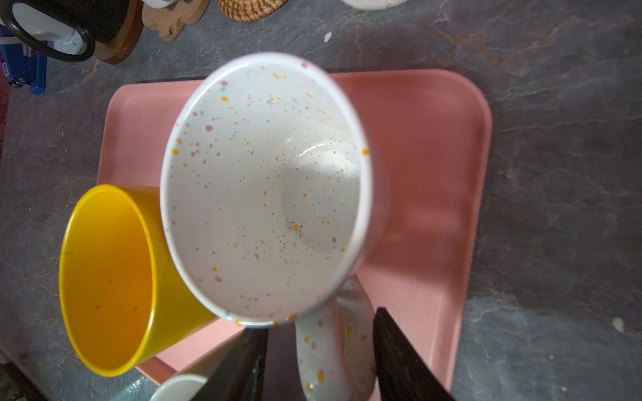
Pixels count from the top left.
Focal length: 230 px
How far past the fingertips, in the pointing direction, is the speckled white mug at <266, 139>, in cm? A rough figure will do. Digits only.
6
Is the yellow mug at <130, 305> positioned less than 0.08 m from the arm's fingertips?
No
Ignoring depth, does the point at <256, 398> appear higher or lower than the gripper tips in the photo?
Lower
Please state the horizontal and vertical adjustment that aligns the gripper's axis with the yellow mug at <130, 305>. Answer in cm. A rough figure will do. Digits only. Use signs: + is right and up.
-11, -3
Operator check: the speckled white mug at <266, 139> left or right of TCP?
left
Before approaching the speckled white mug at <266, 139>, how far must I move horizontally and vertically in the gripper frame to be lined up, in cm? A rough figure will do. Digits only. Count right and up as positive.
-2, 6
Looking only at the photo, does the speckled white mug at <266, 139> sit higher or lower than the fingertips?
Higher
